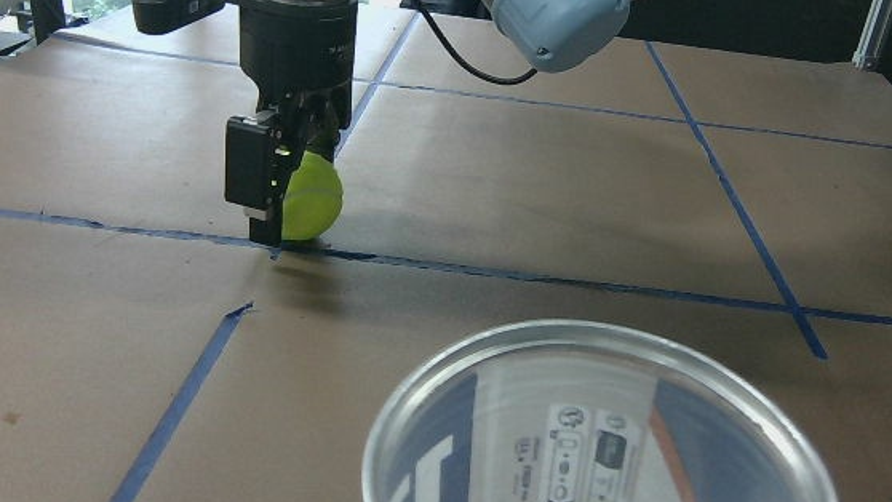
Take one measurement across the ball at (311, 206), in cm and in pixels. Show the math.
Physical span ≈ 6.3 cm
Opposite edges: (300, 241), (326, 160)
Apparent span = sqrt((326 - 300)^2 + (241 - 160)^2) = 85 px
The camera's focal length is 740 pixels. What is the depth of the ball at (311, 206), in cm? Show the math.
Distance from the camera = focal length * physical span / apparent span = 740 * 6.3 / 85 = 54.8 cm
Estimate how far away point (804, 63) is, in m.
1.300
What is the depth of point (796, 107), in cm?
105.4
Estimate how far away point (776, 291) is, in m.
0.594
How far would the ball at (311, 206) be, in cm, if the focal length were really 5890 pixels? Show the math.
Distance from the camera = focal length * physical span / apparent span = 5890 * 6.3 / 85 = 436.6 cm
